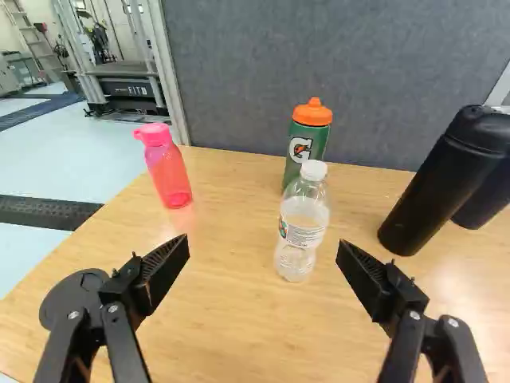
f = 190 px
Would the gripper, opening to 0.1 m, be wide enough for the orange lid?
[A] Yes
[B] No
-> A
In camera depth, does carrying the black flask to the pink bottle at 163,159 take it farther from the lens or closer to the lens?
[A] closer
[B] farther
-> B
The pink bottle at 163,159 is the destination. Which way should the orange lid be pushed: left or right?
[A] right
[B] left
-> B
The pink bottle at 163,159: which way does the black flask have to move to get there, right or left?
[A] right
[B] left
-> B
